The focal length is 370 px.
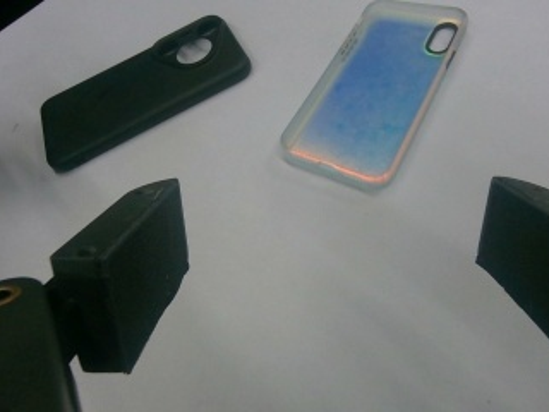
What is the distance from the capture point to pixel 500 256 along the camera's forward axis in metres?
0.090

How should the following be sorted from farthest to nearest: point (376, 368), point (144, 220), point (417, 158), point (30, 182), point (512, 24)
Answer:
point (30, 182) > point (512, 24) > point (417, 158) > point (376, 368) > point (144, 220)

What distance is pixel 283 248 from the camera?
0.668 feet

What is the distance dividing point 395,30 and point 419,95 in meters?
0.065

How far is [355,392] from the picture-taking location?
161mm

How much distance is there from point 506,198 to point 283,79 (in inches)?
8.09

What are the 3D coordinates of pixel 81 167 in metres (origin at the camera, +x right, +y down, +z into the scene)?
(-0.139, -0.028, 0.282)

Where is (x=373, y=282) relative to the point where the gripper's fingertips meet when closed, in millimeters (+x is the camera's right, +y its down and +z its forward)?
(30, 29, 70)

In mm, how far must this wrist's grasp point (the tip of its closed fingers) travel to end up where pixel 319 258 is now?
86

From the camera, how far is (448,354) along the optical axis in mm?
156

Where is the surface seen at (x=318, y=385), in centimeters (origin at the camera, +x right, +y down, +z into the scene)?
(2.0, 8.1, 16.7)

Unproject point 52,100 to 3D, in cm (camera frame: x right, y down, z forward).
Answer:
(-17.7, -8.5, 31.2)

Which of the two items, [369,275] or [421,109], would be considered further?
[421,109]

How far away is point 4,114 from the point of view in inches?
13.52

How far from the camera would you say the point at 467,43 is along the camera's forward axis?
235mm

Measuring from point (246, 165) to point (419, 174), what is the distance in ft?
0.345

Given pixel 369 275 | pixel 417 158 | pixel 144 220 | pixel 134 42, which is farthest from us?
pixel 134 42

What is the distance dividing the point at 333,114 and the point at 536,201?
0.170m

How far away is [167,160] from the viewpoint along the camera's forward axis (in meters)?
0.260

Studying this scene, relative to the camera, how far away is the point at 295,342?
179 mm

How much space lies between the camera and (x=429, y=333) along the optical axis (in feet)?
0.532

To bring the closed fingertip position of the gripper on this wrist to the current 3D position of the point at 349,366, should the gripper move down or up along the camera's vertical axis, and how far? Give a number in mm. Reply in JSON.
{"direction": "down", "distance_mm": 64}

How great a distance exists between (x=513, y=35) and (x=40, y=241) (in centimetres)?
33.8

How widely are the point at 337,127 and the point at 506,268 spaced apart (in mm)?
159

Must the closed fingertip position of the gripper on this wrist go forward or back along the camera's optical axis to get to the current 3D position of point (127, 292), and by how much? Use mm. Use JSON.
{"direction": "back", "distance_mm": 36}

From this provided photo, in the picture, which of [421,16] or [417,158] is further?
[421,16]

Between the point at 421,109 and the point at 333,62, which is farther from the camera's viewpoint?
the point at 333,62
